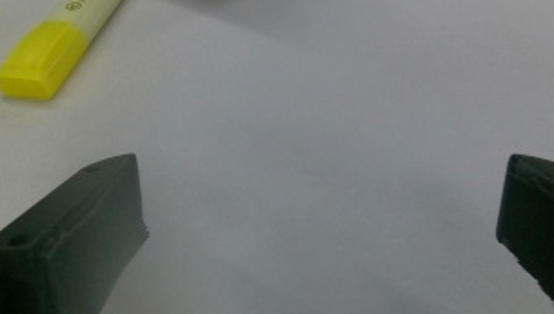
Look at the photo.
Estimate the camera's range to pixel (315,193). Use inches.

5.8 in.

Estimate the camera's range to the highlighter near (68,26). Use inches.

7.4 in.

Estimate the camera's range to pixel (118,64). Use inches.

7.6 in.

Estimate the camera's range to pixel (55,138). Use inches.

6.3 in.

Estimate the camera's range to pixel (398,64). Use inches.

7.9 in.

